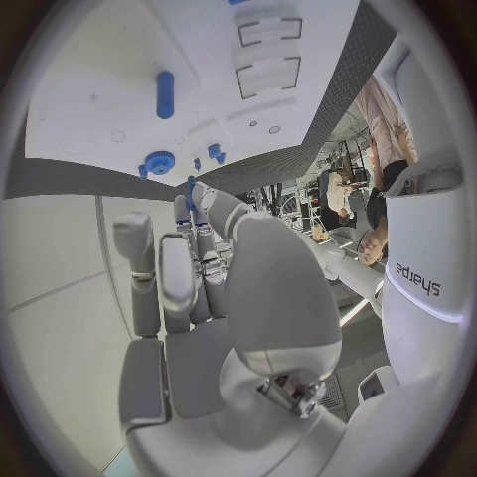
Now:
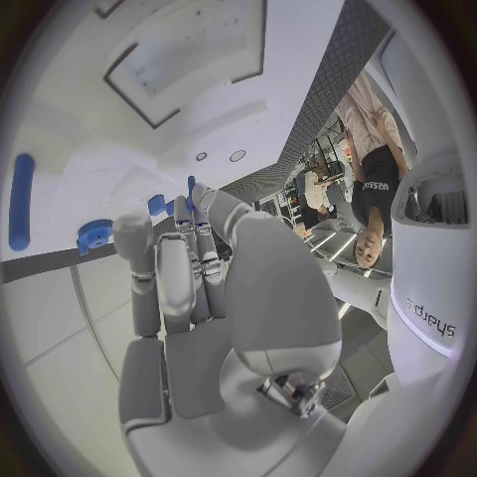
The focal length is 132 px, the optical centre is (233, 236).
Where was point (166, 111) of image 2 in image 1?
[250, 92]
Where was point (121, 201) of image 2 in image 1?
[193, 139]
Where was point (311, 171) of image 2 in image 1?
[336, 172]
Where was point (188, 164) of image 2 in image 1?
[244, 126]
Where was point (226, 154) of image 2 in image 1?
[267, 126]
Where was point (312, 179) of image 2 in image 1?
[335, 180]
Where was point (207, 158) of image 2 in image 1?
[256, 126]
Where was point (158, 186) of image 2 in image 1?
[220, 137]
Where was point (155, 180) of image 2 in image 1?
[220, 131]
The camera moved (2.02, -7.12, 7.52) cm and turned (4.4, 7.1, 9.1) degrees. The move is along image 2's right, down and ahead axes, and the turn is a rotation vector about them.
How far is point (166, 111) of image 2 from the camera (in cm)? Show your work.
In image 1: (250, 92)
Lens distortion: too large to triangulate
Depth by eye ≈ 5.4 cm
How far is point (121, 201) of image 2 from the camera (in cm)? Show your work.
In image 1: (193, 139)
Lens distortion: too large to triangulate
Depth by eye ≈ 12.5 cm
